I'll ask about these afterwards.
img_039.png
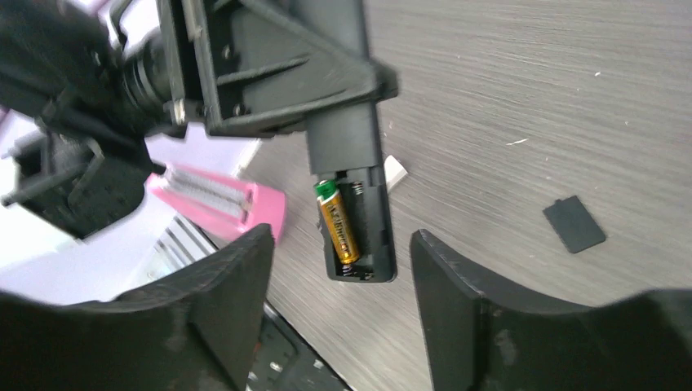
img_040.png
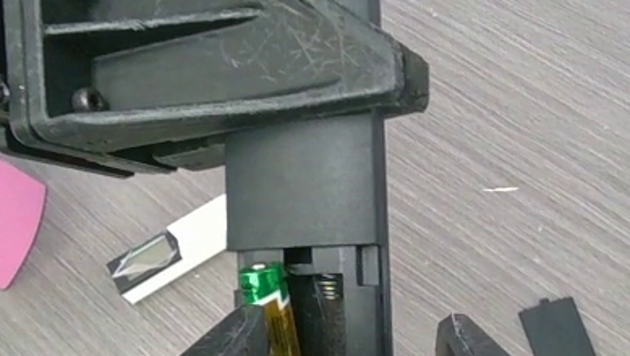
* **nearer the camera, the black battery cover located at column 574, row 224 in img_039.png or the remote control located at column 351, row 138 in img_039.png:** The remote control.
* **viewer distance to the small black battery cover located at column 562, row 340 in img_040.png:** 44.8 cm.
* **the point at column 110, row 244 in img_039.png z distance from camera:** 65.4 cm.
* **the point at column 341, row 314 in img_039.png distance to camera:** 47.8 cm.
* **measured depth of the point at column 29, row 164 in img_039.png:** 24.2 cm.
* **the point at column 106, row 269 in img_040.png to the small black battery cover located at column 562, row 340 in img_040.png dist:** 33.9 cm.
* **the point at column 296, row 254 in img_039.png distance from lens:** 55.1 cm.
